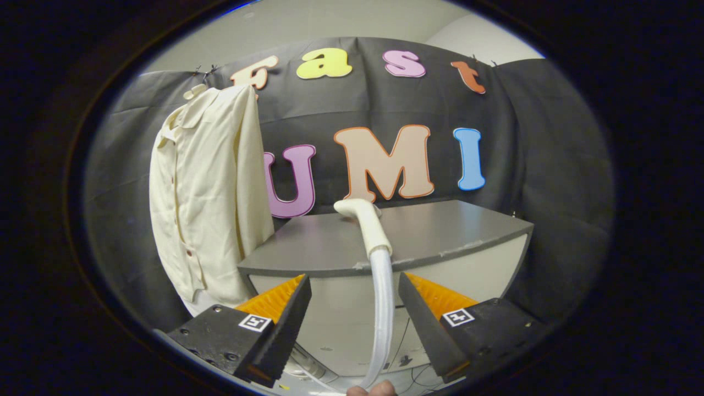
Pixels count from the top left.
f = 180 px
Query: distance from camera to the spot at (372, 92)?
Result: It's about 563 millimeters away.
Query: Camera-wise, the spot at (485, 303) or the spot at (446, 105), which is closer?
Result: the spot at (485, 303)
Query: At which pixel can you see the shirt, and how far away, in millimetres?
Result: (206, 187), 239 millimeters
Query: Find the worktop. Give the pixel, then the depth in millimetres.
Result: (440, 231), 286 millimeters
